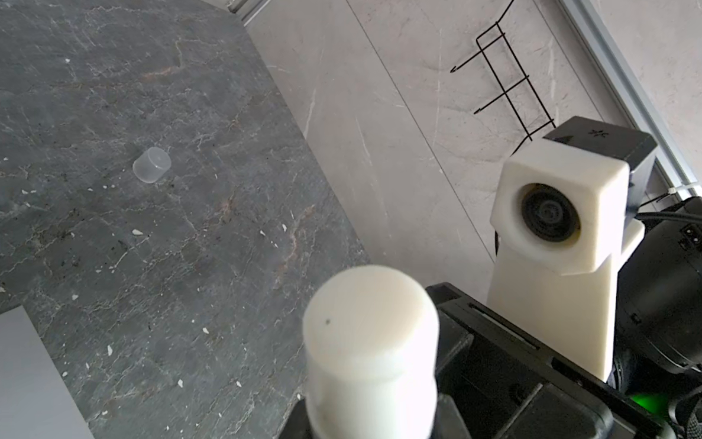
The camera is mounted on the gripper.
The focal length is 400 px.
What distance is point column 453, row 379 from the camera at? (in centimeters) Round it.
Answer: 15 centimeters.
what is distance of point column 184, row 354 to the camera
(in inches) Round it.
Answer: 14 inches.
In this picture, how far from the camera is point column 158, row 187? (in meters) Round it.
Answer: 0.42 meters.
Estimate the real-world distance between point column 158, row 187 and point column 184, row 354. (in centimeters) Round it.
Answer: 16 centimeters.
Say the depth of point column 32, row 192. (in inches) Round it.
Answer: 13 inches.
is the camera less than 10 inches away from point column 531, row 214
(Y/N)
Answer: Y.
